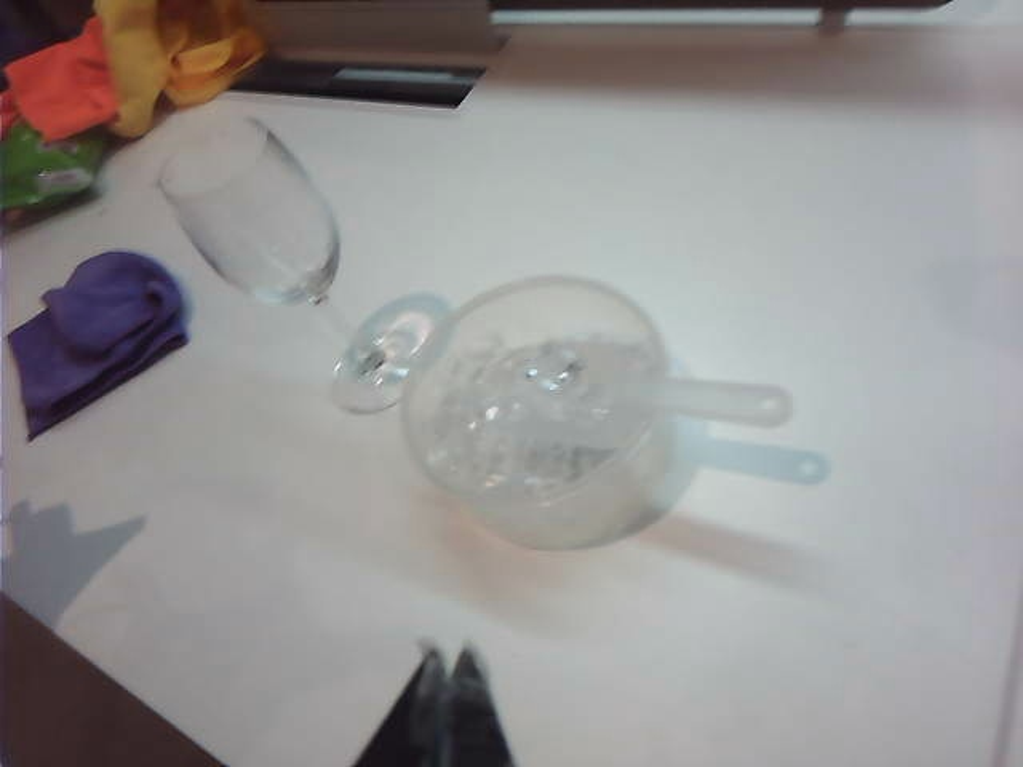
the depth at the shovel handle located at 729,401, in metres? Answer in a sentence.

Looking through the camera, the shovel handle located at 729,401 is about 0.414 m away.

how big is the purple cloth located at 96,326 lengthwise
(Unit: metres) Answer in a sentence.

The overall length of the purple cloth located at 96,326 works out to 0.161 m.

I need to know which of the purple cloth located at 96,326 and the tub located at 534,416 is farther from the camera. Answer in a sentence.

Measured from the camera, the farther of the purple cloth located at 96,326 and the tub located at 534,416 is the purple cloth.

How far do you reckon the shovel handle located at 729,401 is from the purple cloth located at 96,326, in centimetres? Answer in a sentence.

The shovel handle located at 729,401 and the purple cloth located at 96,326 are 53.2 cm apart.

